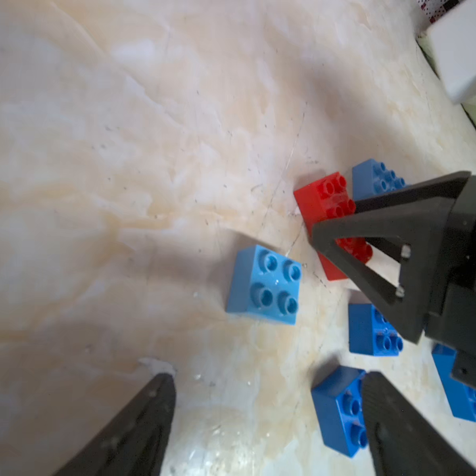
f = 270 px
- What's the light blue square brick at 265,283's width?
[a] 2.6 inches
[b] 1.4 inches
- b
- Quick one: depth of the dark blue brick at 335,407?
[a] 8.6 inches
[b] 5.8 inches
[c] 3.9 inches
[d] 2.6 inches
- b
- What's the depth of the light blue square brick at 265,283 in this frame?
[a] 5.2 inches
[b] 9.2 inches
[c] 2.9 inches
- a
